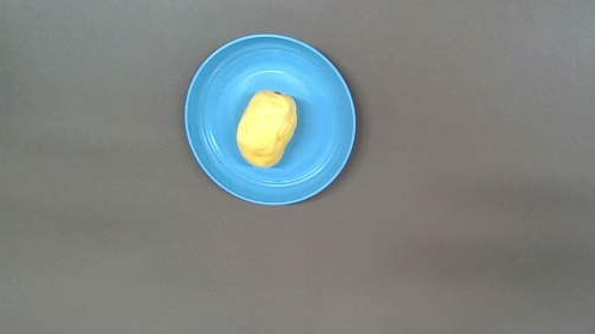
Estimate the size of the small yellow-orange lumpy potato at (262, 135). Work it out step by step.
Real size: about 8.7 cm
Opposite edges: (249, 162), (283, 94)
Apparent size = sqrt((283 - 249)^2 + (162 - 94)^2) = 76 px
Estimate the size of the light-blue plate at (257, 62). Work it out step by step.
Real size: about 19.8 cm
Opposite edges: (270, 35), (270, 204)
Apparent size = 204 - 35 = 169 px
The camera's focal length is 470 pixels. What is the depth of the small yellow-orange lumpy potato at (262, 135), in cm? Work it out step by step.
Depth = focal length * real size / apparent size = 470 * 8.7 / 76 = 53.8 cm
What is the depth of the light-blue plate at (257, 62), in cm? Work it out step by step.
Depth = focal length * real size / apparent size = 470 * 19.8 / 169 = 55.1 cm
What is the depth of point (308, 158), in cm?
56.6
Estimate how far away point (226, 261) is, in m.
0.61
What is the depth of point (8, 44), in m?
0.54
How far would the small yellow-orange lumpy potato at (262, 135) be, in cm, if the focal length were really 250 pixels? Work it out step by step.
Depth = focal length * real size / apparent size = 250 * 8.7 / 76 = 28.6 cm
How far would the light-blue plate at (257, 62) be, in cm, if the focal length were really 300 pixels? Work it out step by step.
Depth = focal length * real size / apparent size = 300 * 19.8 / 169 = 35.1 cm
